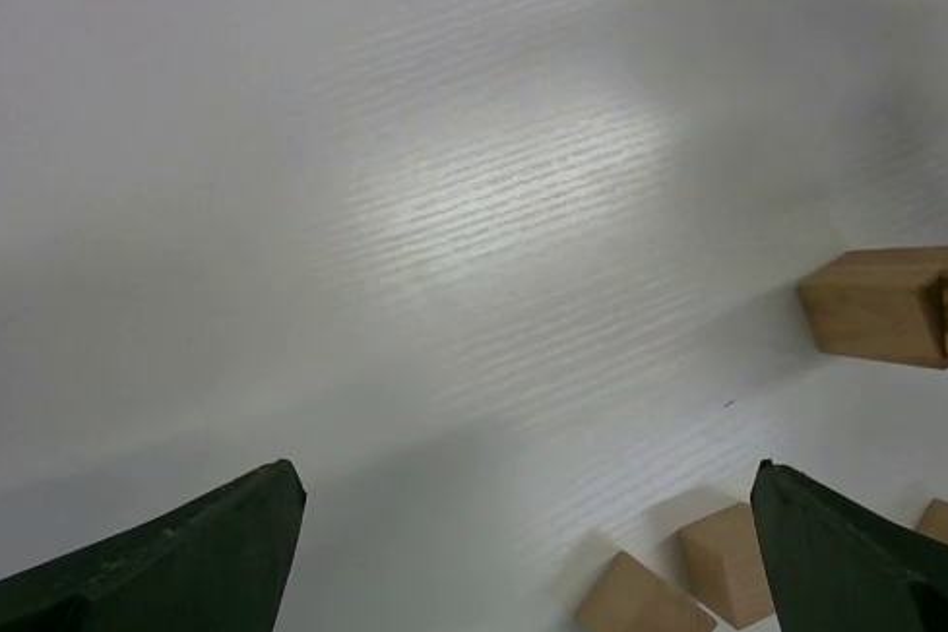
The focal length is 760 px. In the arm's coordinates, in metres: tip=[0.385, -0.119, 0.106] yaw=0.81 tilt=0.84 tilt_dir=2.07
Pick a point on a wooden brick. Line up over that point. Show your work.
Wooden brick: at (652, 627)
Where the gripper would land: (435, 419)
Error right in the picture ≈ 0.065 m
Error up in the picture ≈ -0.069 m
Picture right, in the arm's axes = (cos(yaw), sin(yaw)) = (cos(0.81), sin(0.81)) = (0.689, 0.724)
Picture up, in the arm's axes = (-sin(yaw), cos(yaw)) = (-0.724, 0.689)
Move = error right × picture right + error up × picture up = 0.065 × (0.689, 0.724) + (-0.069) × (-0.724, 0.689) = (0.095, 0.000) m
Goal = tip + move = (0.385, -0.119) + (0.095, 0.000) = (0.480, -0.119) m
Distance to move = √(0.095² + 0.000²) = 0.095 m
Already lined up (within 0.02 m)? 0.095 ≥ 0.02, so no
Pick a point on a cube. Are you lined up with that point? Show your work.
Cube: at (871, 305)
Where the gripper would land: (435, 419)
Error right in the picture ≈ 0.137 m
Error up in the picture ≈ 0.036 m
Picture right, in the arm's axes = (cos(yaw), sin(yaw)) = (cos(0.81), sin(0.81)) = (0.689, 0.724)
Picture up, in the arm's axes = (-sin(yaw), cos(yaw)) = (-0.724, 0.689)
Move = error right × picture right + error up × picture up = 0.137 × (0.689, 0.724) + 0.036 × (-0.724, 0.689) = (0.068, 0.124) m
Goal = tip + move = (0.385, -0.119) + (0.068, 0.124) = (0.453, 0.005) m
Distance to move = √(0.068² + 0.124²) = 0.141 m
Lined up (within 0.02 m)? 0.141 ≥ 0.02, so no
